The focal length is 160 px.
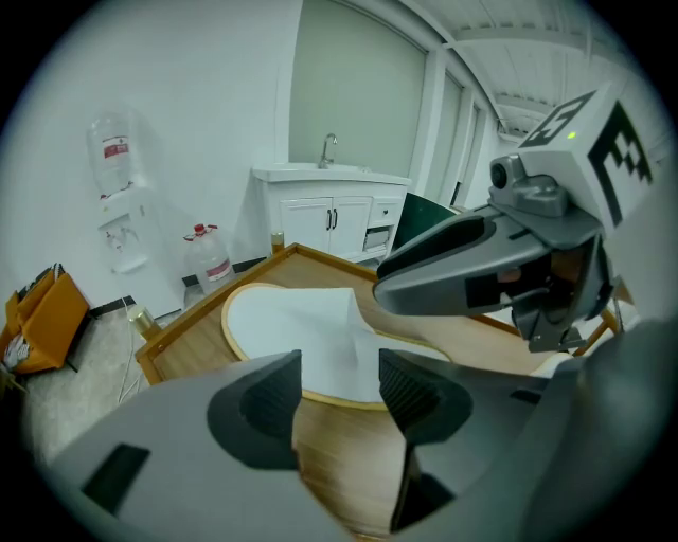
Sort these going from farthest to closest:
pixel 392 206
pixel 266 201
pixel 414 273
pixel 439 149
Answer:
pixel 439 149 > pixel 392 206 > pixel 266 201 > pixel 414 273

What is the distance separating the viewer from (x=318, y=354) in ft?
0.45

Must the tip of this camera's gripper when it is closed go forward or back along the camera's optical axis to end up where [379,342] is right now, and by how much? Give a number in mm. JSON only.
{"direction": "forward", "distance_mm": 48}

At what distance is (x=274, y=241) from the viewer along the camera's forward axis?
26.1 cm

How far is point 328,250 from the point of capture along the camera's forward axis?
1.00 metres

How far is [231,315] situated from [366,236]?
1084 mm

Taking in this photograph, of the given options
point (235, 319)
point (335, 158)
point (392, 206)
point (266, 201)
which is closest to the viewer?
point (235, 319)

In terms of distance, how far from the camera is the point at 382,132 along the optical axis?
4.127ft

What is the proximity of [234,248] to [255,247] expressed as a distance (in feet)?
0.55

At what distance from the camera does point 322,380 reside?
121 millimetres

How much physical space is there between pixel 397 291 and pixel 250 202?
122.7cm

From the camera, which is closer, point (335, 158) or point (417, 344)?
point (417, 344)

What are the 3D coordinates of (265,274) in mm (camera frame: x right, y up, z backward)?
(-114, -4, -233)

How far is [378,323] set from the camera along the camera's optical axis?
0.623ft

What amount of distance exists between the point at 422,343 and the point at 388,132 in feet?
6.30

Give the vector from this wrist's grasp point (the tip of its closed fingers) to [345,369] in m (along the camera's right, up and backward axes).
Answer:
(-0.002, -0.035, -0.020)

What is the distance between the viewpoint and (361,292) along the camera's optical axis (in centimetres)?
22.9

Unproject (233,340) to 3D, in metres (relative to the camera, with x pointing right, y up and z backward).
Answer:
(-0.102, -0.066, -0.130)

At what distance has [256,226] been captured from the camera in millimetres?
1109

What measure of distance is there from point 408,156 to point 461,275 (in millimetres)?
2212

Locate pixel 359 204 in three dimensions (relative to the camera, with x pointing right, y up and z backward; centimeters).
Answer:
(12.4, 41.0, -92.3)

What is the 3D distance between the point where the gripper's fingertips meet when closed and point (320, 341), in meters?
0.05

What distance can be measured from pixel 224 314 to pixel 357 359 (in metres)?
0.15

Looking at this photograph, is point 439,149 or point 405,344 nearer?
point 405,344

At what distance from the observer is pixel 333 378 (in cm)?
12.3

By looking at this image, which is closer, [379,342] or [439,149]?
[379,342]

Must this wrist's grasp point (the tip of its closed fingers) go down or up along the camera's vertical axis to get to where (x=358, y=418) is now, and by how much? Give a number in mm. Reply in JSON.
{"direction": "down", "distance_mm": 69}
